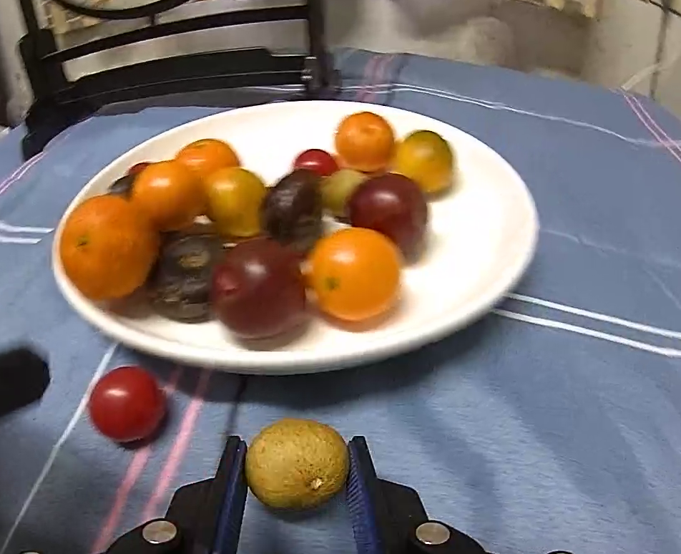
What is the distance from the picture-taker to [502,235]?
0.21m

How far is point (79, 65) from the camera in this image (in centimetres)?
113.4

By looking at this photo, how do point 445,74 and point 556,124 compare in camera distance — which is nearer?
point 556,124

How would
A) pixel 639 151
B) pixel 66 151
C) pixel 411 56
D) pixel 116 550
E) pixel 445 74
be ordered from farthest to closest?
1. pixel 411 56
2. pixel 445 74
3. pixel 66 151
4. pixel 639 151
5. pixel 116 550

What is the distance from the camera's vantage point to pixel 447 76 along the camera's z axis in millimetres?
496

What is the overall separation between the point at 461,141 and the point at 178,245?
0.19m

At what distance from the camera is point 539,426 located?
0.497 feet

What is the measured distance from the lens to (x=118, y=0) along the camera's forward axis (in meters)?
0.36

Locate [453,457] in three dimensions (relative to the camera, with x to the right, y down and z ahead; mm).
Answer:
(42, 62, 144)

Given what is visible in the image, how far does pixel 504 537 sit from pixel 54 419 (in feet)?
0.61

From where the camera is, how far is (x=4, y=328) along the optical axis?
193 millimetres

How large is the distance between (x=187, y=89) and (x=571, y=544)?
48.4 centimetres

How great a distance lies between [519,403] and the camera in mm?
160

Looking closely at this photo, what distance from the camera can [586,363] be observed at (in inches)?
6.85

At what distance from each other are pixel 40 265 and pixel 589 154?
0.44 metres

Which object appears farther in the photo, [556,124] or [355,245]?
[556,124]

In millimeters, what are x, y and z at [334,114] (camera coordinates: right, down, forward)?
(-3, -124, 320)

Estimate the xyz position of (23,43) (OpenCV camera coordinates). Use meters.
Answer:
(-0.361, -0.299, 0.370)

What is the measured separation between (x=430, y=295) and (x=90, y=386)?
15.9 cm

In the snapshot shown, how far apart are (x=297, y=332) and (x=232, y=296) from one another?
3.7 centimetres

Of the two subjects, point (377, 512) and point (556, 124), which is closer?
point (377, 512)

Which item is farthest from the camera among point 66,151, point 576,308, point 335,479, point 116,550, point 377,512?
point 66,151

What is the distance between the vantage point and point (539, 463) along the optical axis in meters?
0.14
